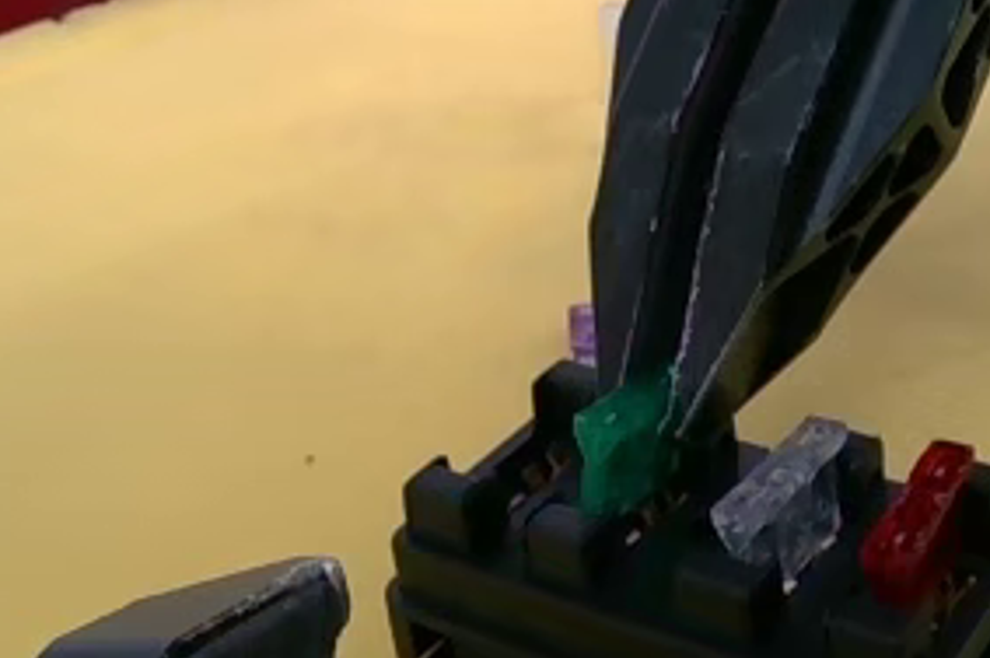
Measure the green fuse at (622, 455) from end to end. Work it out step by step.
Actual span ≈ 1.2 cm
Edge pixels: (622, 390), (622, 512)
Span in pixels = 512 - 390 = 122 px
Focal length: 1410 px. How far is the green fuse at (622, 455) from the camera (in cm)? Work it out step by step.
Depth = focal length · actual span / span in pixels = 1410 · 1.2 / 122 = 13.9 cm
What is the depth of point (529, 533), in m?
0.138
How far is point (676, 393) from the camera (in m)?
0.142
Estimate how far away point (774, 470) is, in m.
0.133
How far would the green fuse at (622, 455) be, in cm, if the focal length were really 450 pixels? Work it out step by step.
Depth = focal length · actual span / span in pixels = 450 · 1.2 / 122 = 4.4 cm
